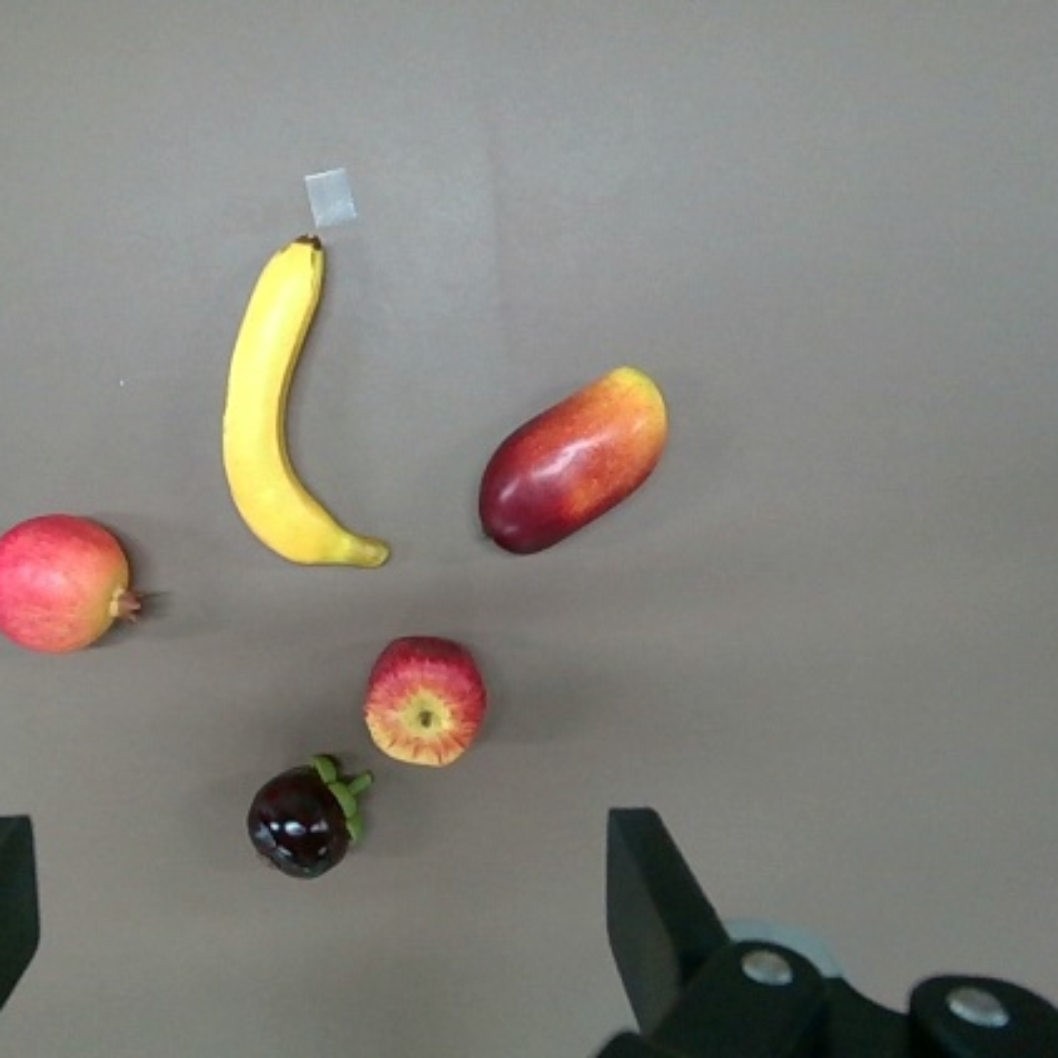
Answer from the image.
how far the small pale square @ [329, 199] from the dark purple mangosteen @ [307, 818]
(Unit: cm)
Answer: 35.1 centimeters.
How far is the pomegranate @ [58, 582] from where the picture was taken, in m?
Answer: 0.523 meters.
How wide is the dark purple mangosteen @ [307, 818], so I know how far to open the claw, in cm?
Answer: 6.3 centimeters.
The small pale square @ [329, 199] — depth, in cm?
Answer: 55.4 centimeters.
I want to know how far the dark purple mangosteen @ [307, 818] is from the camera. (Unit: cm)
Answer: 54.5 centimeters.
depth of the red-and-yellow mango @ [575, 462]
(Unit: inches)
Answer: 20.0 inches.
